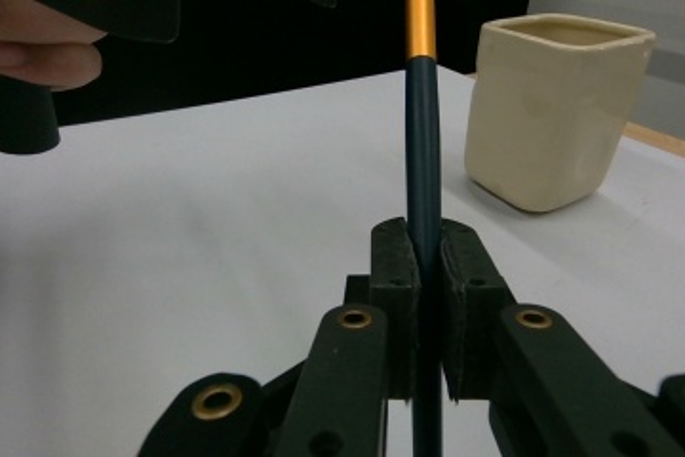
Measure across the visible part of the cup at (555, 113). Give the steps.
Physical size ~ 9.3 cm
Opposite edges: (473, 100), (623, 125)
Apparent size = sqrt((623 - 473)**2 + (125 - 100)**2) = 152 px
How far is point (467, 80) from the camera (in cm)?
51.9
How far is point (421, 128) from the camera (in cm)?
7.8
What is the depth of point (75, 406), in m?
0.161
